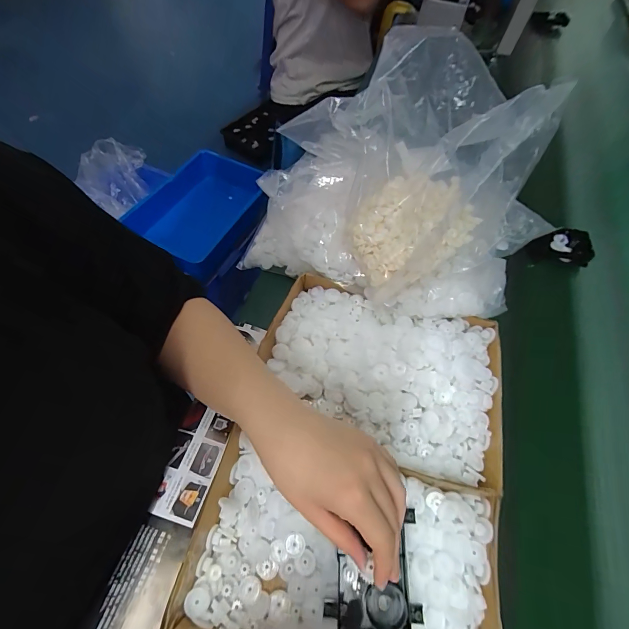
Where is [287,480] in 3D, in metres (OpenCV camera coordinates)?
(-0.020, 0.123, 0.259)

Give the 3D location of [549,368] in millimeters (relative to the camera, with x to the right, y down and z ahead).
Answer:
(423, 97, 632)

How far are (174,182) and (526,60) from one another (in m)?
1.104

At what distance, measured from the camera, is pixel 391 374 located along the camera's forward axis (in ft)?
1.322

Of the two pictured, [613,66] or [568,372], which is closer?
[568,372]

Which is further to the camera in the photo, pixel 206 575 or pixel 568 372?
pixel 568 372

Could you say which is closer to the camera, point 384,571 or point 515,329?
point 384,571

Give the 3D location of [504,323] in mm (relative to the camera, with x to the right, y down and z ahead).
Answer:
(345, 16, 635)

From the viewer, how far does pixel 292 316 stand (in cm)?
44.7

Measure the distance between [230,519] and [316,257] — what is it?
1.047ft

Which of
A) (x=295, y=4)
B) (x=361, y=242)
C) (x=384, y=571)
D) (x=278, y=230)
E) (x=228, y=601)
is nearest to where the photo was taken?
(x=384, y=571)

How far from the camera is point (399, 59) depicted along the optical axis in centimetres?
37.5

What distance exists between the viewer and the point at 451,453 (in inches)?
14.80

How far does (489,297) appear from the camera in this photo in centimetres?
42.1

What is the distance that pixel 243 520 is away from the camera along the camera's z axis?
0.345 m

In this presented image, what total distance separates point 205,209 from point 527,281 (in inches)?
36.34

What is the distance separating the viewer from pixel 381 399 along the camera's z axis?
1.328 ft

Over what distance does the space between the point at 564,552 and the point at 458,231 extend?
0.634m

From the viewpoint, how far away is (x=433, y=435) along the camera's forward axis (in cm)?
38.3

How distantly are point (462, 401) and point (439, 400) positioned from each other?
0.96 inches

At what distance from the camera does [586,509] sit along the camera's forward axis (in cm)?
63.8

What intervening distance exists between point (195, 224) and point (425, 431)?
3.288ft

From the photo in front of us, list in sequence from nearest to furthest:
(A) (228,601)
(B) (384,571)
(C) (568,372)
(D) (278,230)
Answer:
(B) (384,571), (A) (228,601), (D) (278,230), (C) (568,372)
